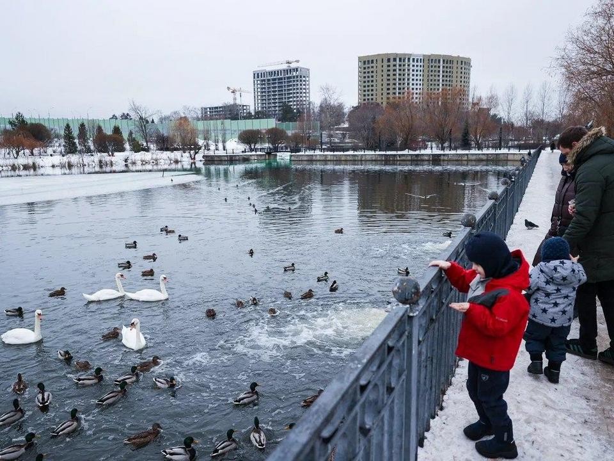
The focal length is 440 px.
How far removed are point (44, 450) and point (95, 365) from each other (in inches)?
89.2

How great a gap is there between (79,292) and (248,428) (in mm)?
8018

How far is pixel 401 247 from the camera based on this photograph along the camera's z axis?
50.9 ft

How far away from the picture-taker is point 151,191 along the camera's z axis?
116ft

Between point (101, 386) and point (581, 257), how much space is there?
24.9 feet

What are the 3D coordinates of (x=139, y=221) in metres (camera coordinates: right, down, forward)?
(-8.53, -0.47, 22.50)

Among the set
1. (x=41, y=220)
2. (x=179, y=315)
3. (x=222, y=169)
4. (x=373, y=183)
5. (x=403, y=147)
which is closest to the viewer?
(x=179, y=315)

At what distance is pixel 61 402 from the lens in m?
7.43

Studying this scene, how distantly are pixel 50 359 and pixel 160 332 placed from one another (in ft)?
6.96

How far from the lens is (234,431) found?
654 centimetres

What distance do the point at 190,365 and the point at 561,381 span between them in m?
6.39

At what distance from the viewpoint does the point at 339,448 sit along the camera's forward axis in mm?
1742

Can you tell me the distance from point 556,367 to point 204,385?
18.8 feet

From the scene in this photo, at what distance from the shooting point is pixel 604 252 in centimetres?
398

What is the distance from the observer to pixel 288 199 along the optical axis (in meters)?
28.8

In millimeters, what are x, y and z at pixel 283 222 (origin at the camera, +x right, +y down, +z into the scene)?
(-1135, -378, 20953)

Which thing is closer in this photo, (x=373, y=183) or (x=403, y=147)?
(x=373, y=183)

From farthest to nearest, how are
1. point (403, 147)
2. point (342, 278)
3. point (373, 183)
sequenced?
1. point (403, 147)
2. point (373, 183)
3. point (342, 278)

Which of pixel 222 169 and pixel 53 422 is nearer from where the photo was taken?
pixel 53 422

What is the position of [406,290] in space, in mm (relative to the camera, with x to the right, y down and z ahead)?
(503, 303, 2242)

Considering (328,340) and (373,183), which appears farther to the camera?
(373,183)

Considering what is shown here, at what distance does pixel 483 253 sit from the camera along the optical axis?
9.14 ft

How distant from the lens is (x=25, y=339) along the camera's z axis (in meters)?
9.38
